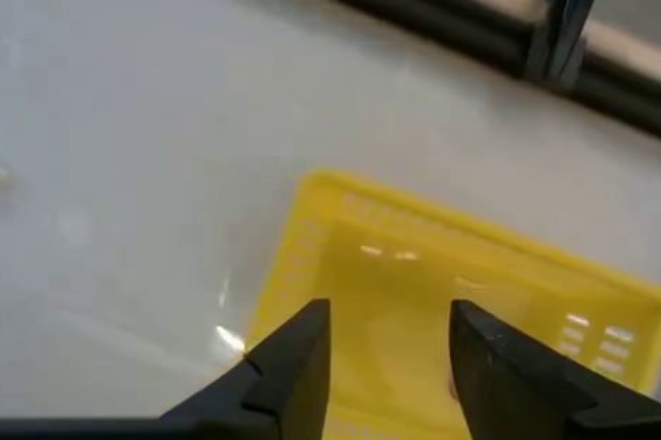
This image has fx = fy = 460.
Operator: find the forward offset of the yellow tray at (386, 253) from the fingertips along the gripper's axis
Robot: about 10.8cm
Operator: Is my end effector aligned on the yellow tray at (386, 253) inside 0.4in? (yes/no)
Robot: no
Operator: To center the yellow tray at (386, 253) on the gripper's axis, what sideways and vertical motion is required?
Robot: 0.2cm right, 2.2cm down
